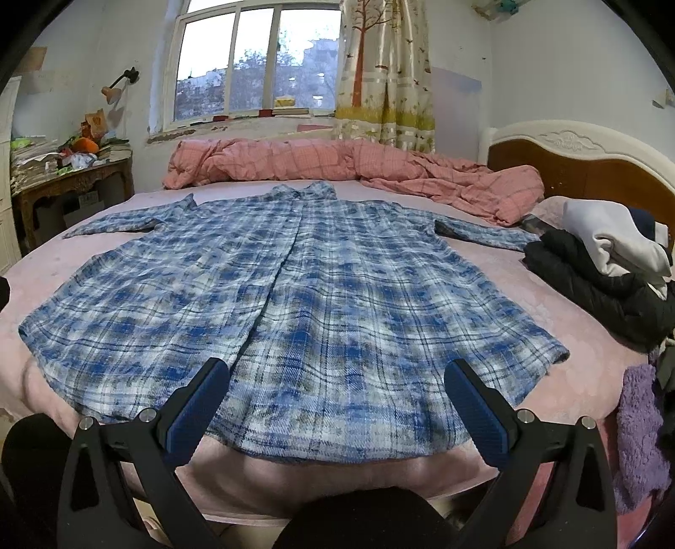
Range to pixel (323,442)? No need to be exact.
That's 11 centimetres.

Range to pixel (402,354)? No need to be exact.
That's 19 centimetres.

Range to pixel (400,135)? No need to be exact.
That's 121 centimetres.

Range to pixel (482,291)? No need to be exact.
That's 26 centimetres.

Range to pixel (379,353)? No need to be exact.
That's 18 centimetres.

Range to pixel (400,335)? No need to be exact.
That's 21 centimetres.

